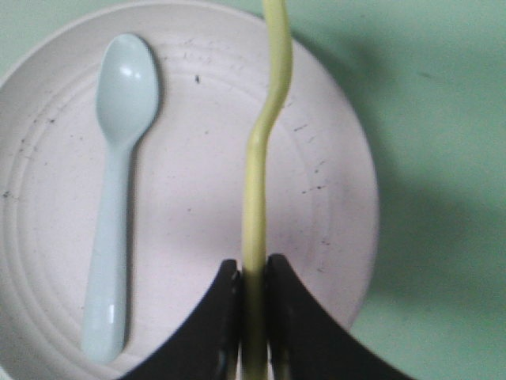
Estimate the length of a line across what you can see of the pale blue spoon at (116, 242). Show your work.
Real span: about 15.5 cm
Opposite edges: (107, 361), (132, 35)
Apparent span = sqrt((132 - 107)^2 + (361 - 35)^2) = 327 px
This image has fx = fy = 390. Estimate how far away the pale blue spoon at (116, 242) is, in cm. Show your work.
Depth = focal length * real span / apparent span = 390 * 15.5 / 327 = 18.5 cm
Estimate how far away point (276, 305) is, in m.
0.090
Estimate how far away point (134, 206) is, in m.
0.194
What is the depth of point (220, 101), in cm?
19.6
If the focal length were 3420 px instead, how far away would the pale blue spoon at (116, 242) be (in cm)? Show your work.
Depth = focal length * real span / apparent span = 3420 * 15.5 / 327 = 162.1 cm
